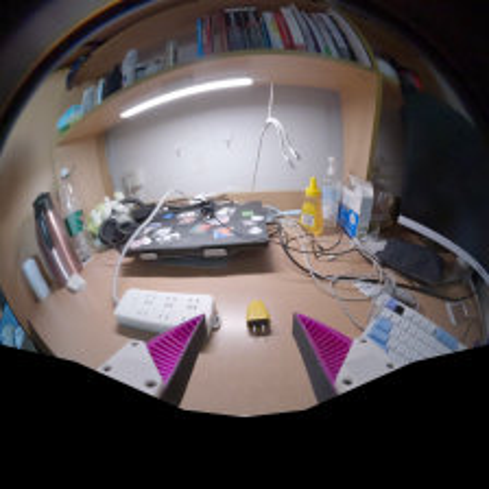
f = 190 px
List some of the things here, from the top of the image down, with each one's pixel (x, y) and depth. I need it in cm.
- clear plastic bottle: [332, 180]; 47.8 cm
- yellow bottle: [311, 208]; 46.3 cm
- blue and white box: [354, 212]; 43.6 cm
- black laptop with stickers: [230, 228]; 42.5 cm
- white power strip: [149, 311]; 26.5 cm
- yellow plug adapter: [258, 319]; 25.4 cm

